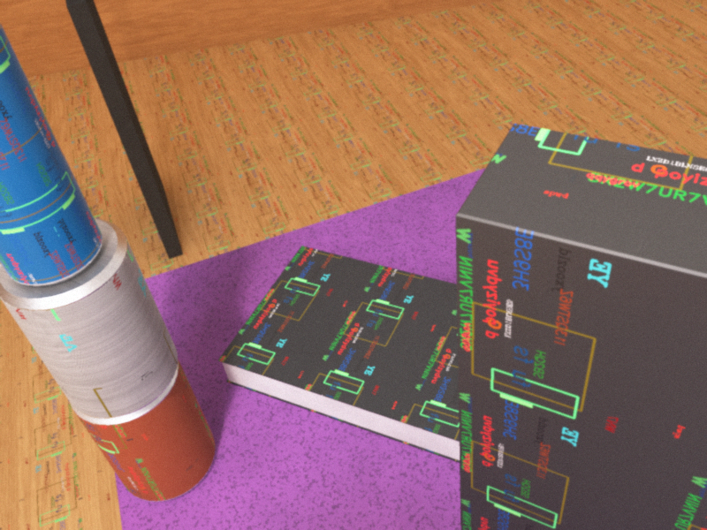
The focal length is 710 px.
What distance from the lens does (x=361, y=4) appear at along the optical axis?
9.234 ft

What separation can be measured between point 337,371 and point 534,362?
291mm

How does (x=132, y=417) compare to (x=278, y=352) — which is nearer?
(x=132, y=417)

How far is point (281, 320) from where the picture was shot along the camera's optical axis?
602 mm

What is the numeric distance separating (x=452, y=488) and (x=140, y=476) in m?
0.220

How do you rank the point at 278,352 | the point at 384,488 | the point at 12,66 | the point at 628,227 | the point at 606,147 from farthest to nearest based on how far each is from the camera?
the point at 278,352 > the point at 384,488 > the point at 12,66 > the point at 606,147 > the point at 628,227

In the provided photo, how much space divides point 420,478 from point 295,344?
0.147 m

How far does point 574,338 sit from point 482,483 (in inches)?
5.40

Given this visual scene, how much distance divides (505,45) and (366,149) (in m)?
0.778

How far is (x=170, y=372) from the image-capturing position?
17.99 inches

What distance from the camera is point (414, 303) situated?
599mm

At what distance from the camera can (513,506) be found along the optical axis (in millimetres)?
367

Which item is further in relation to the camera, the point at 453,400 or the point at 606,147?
the point at 453,400

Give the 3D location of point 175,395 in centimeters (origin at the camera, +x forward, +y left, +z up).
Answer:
(47.3, 11.9, -8.7)

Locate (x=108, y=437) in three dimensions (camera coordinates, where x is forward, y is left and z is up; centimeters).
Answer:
(46.3, 16.0, -11.3)

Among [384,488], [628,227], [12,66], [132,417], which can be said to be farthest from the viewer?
[384,488]

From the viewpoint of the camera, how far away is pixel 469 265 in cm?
26.2

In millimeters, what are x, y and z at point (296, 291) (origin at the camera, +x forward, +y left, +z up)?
(625, 50, -23)

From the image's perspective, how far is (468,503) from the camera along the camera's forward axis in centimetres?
38.8

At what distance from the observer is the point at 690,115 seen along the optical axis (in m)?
2.168

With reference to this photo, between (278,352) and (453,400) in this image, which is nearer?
(453,400)

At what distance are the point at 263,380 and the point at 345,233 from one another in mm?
203

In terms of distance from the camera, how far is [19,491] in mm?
1486
